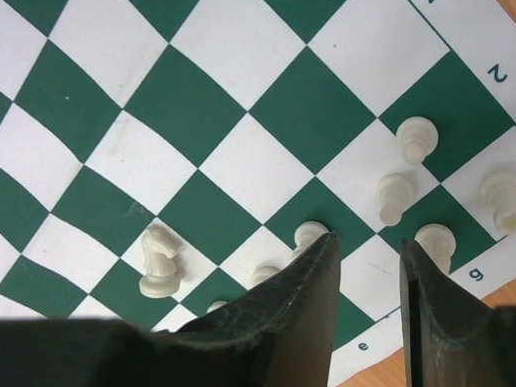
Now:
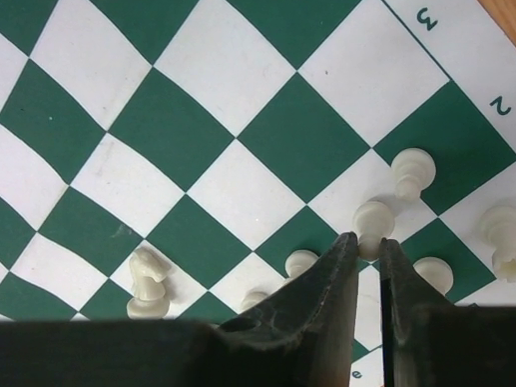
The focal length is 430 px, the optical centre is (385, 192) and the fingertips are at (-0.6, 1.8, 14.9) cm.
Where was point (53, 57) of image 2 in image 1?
[71, 37]
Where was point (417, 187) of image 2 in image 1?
[422, 151]
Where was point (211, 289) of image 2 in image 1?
[220, 265]
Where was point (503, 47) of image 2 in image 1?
[499, 17]
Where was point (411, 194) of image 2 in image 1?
[415, 160]
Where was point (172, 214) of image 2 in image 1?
[184, 190]
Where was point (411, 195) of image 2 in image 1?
[415, 161]
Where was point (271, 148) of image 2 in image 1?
[282, 121]
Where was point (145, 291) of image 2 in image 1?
[158, 267]
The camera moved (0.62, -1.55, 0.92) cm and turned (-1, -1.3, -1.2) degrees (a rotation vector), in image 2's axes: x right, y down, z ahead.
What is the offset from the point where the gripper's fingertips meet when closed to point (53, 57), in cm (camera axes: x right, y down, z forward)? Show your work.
Match in image 1: (71, 37)
Lens distortion: small
With the camera's turn undone = (71, 37) rotated by (1, 1.3, 1.2) degrees = (87, 25)
Disparity in x = 87 - 53 = 34 px
Pixels from centre = 87 - 385 = -298 px
Depth = (focal length * move right - pixels from centre * move ahead) / disparity = (430 * 0.62 - (-298) * 0.92) / 34 = (266.6 - (-274.16)) / 34 = 540.76 / 34 = 15.9 cm
Right of the camera ≈ -12.4 cm
Down from the camera ≈ -5.1 cm
Offset = (right, down, depth) - fingertips = (-12.4, -5.1, 15.9) - (-0.6, 1.8, 14.9) = (-11.8, -6.9, 1.0) cm
Between the fingers? no
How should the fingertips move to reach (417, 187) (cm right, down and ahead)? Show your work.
Match in image 1: (422, 151)
Lens distortion: small
With the camera's turn undone = (422, 151) rotated by (1, 1.3, 1.2) degrees = (433, 144)
Disparity in y = 144 - 187 = -43 px
Pixels from centre = 144 - 192 = -48 px
Depth = (focal length * move down - pixels from centre * move ahead) / disparity = (430 * (-1.55) - (-48) * 0.92) / (-43) = (-666.5 - (-44.16)) / (-43) = -622.34 / (-43) = 14.5 cm
Right of the camera = (x - centre x) * depth / focal length = (417 - 385) * 14.5 / 430 = 1.1 cm
Down from the camera = (y - centre y) * depth / focal length = (187 - 192) * 14.5 / 430 = -0.2 cm
Offset = (right, down, depth) - fingertips = (1.1, -0.2, 14.5) - (-0.6, 1.8, 14.9) = (1.7, -2.0, -0.4) cm
Between the fingers? maybe
